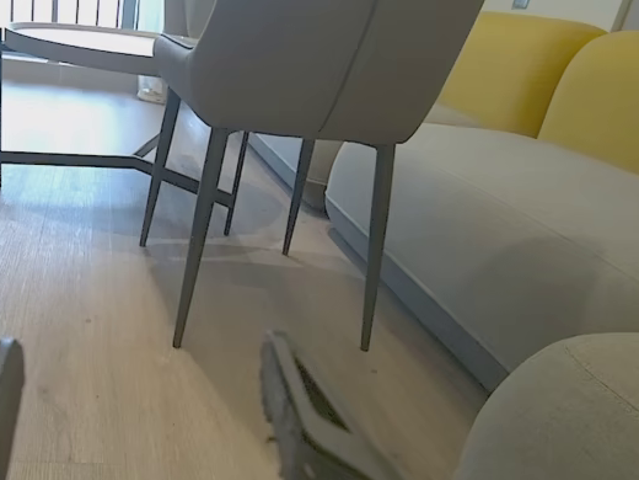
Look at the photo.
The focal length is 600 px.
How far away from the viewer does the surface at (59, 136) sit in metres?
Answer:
2.38 metres
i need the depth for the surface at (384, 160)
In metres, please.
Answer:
1.21 metres
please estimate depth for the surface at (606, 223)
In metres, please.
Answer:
1.11 metres
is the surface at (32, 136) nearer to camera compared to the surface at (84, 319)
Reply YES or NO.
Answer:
NO
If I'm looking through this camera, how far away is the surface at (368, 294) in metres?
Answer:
1.25 metres
